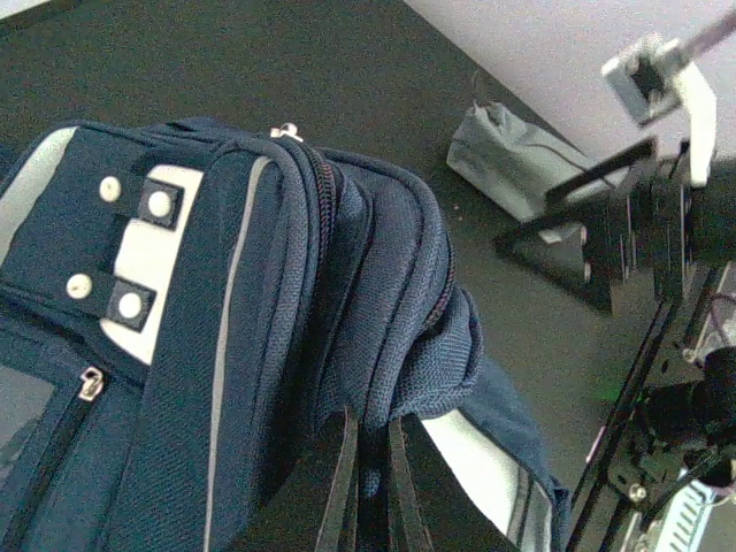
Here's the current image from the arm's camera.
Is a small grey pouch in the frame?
Yep
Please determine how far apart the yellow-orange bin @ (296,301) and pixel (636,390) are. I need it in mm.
No yellow-orange bin in view, so I can't say.
